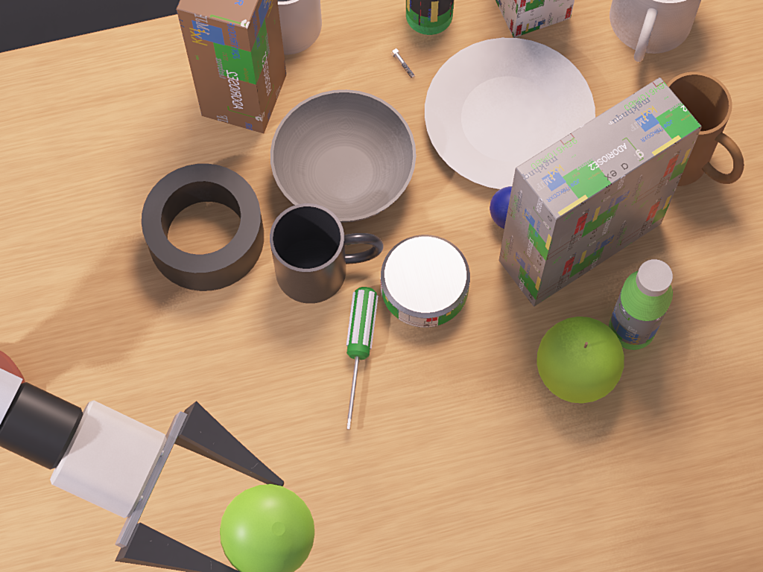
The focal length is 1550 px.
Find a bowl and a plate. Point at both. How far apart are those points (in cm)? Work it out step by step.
Bowl: at (343, 153), depth ≈ 154.8 cm
Plate: at (504, 107), depth ≈ 156.6 cm
Gap across the image ≈ 16.8 cm
Depth gap = 156.6 − 154.8 = 1.8 cm
Straight-line distance = √(gap across the image² + depth gap²) = √(16.8² + 1.8²) = 16.9 cm
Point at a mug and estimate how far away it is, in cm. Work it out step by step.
Position in the image: (653, 24)
Edge pixels: (613, 30), (689, 30)
Apparent size = 689 − 613 = 76 px
Actual size ≈ 7.7 cm
Depth = focal length × actual size / apparent size = 1550 × 7.7 / 76 = 157.0 cm
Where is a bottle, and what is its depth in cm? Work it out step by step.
Position in the image: (642, 304)
Edge pixels: (620, 293), (664, 315)
Apparent size = √((664 − 620)² + (315 − 293)²) = 49 px
Actual size ≈ 4.4 cm
Depth = focal length × actual size / apparent size = 1550 × 4.4 / 49 = 139.2 cm
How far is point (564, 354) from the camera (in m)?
1.401
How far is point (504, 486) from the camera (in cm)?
142.9
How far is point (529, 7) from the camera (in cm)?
155.2
